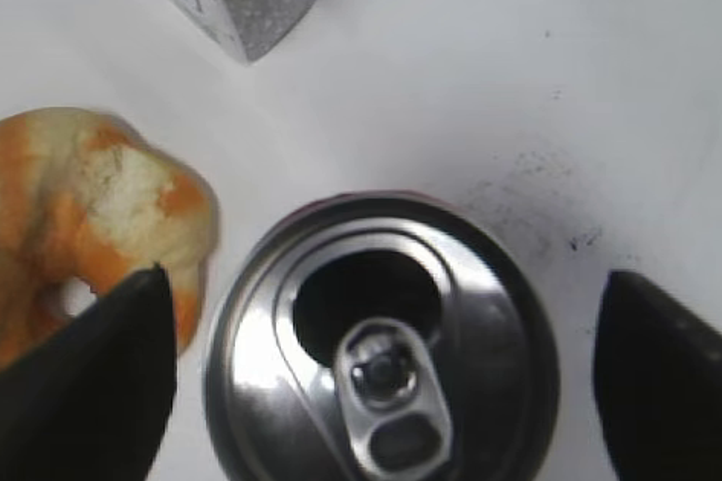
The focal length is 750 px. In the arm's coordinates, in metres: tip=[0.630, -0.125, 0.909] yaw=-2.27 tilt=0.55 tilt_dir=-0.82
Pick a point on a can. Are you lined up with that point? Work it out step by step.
Can: at (382, 373)
Spot straight below the gripper: (385, 332)
Error right in the picture ~ -0.001 m
Error up in the picture ~ -0.005 m
Picture right, in the arm's axes = (cos(yaw), sin(yaw)) = (cos(-2.27), sin(-2.27)) = (-0.644, -0.765)
Picture up, in the arm's axes = (-sin(yaw), cos(yaw)) = (0.765, -0.644)
Move = error right * picture right + error up * picture up = -0.001 * (-0.644, -0.765) + (-0.005) * (0.765, -0.644) = (-0.003, 0.004) m
New position = tip + move = (0.630, -0.125) + (-0.003, 0.004) = (0.627, -0.121) m
Distance to move = sqrt((-0.003)**2 + 0.004**2) = 0.005 m
Lined up (within 0.02 m)? 0.005 < 0.02, so yes
